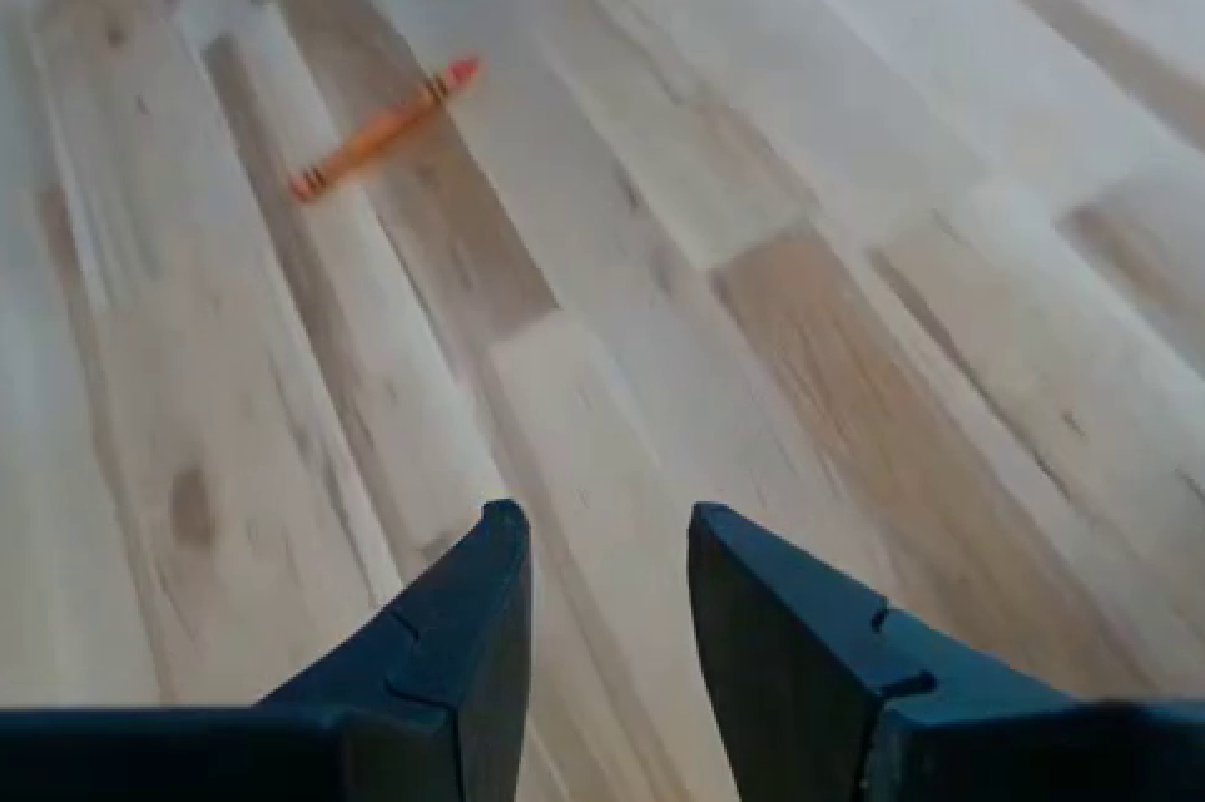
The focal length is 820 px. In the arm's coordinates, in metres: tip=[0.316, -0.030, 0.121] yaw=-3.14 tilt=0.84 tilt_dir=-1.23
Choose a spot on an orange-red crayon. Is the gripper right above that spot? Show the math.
Orange-red crayon: pixel (384, 124)
Spot straight below the gripper: (745, 647)
Gap right in the picture ≈ -0.122 m
Gap up in the picture ≈ 0.206 m
Picture right, in the arm's axes = (cos(yaw), sin(yaw)) = (cos(-3.14), sin(-3.14)) = (-1.000, -0.002)
Picture up, in the arm's axes = (-sin(yaw), cos(yaw)) = (0.002, -1.000)
Move = gap right × picture right + gap up × picture up = -0.122 × (-1.000, -0.002) + 0.206 × (0.002, -1.000) = (0.122, -0.206) m
New position = tip + move = (0.316, -0.030) + (0.122, -0.206) = (0.438, -0.236) m
Length of the move = √(0.122² + (-0.206)²) = 0.239 m
Lined up (within 0.02 m)? 0.239 ≥ 0.02, so no
